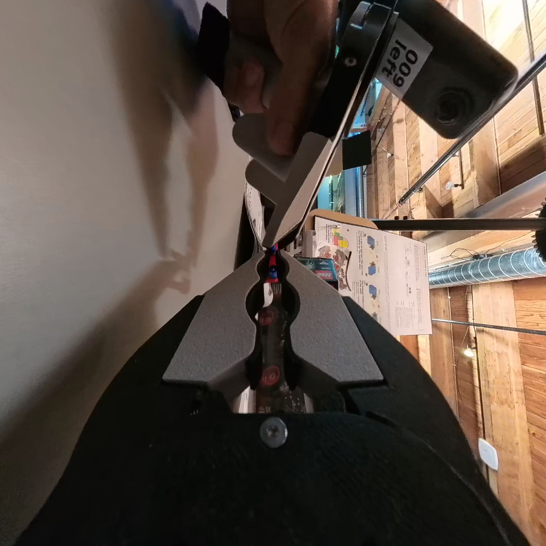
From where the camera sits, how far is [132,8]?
9.8 cm

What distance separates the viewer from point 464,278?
8.726 feet

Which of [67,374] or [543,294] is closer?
[67,374]

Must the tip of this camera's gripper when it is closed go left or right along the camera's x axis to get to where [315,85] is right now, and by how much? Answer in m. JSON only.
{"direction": "right", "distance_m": 0.024}

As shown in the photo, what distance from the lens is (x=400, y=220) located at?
0.951 metres

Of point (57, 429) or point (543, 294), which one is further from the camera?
point (543, 294)

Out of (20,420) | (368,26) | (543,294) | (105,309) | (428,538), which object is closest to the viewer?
(428,538)

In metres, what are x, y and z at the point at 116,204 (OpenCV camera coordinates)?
(-0.062, -0.027, 0.091)

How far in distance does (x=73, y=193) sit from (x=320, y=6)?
15.2 centimetres

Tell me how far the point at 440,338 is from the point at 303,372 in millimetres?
5080

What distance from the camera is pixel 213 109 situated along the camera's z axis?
190 millimetres

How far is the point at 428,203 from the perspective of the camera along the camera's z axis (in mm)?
4428

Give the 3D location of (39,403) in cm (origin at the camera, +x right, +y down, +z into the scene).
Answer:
(-6.5, 3.7, 6.4)

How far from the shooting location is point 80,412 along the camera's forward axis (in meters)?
0.076

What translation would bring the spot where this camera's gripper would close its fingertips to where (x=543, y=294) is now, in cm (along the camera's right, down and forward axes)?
(297.0, 25.0, 236.4)

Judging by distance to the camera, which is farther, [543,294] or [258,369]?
[543,294]

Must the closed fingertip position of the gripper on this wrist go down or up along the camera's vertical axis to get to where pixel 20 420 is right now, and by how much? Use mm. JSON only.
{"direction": "down", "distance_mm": 53}

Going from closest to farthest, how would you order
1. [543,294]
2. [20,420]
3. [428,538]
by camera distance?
1. [428,538]
2. [20,420]
3. [543,294]

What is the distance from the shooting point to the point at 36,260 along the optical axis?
0.063 m

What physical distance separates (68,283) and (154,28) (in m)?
0.131

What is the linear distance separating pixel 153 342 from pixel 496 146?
4.691 meters

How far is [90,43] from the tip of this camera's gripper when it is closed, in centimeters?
11.6

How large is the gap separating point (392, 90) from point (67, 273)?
0.233 meters

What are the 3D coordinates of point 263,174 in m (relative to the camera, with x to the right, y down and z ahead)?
(-0.007, -0.077, 0.178)

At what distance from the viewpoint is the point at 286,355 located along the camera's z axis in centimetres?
7.8

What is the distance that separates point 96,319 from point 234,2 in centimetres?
19.8

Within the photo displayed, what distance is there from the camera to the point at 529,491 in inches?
100.71
